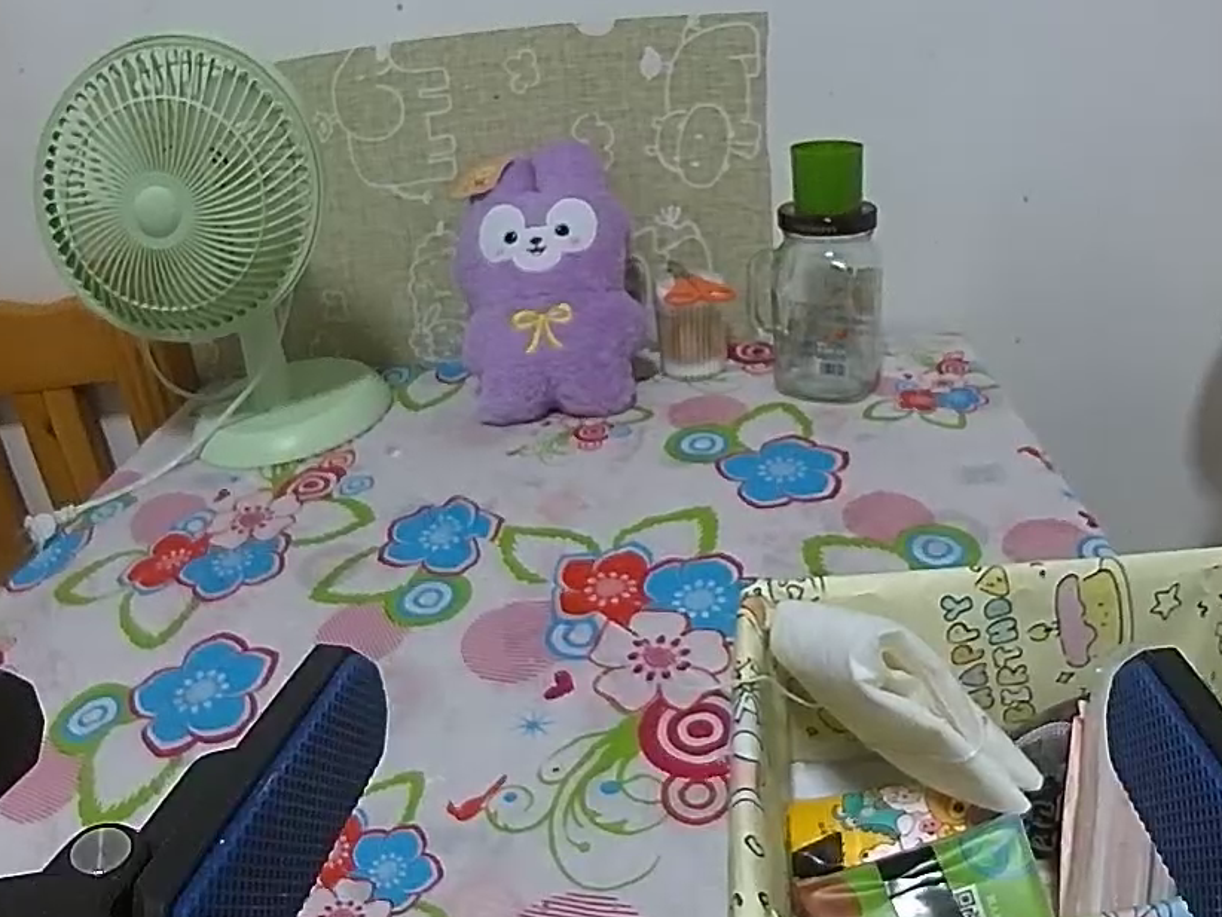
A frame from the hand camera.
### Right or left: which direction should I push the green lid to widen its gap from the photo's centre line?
right

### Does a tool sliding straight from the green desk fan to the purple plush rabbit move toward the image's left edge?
no

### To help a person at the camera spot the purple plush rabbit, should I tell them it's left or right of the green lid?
left

